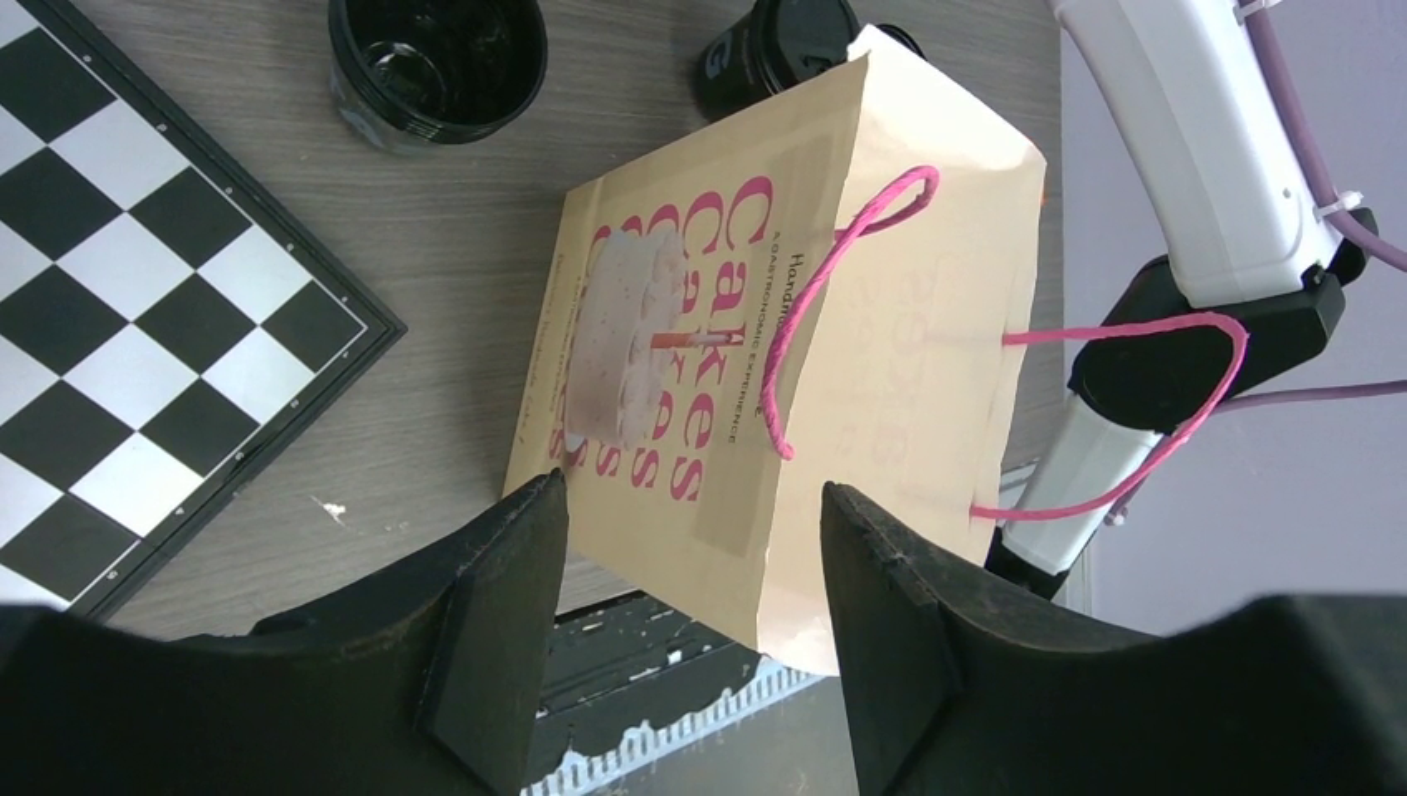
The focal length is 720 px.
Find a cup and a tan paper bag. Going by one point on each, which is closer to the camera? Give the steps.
Cup: at (437, 58), depth ≈ 38.5 cm
Tan paper bag: at (696, 236), depth ≈ 31.7 cm
Compare the depths: 31.7 < 38.5
Answer: tan paper bag
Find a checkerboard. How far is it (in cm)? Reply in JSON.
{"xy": [193, 327], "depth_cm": 34.0}
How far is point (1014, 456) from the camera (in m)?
0.80
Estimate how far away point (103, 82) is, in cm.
31.6
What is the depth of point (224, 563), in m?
0.37
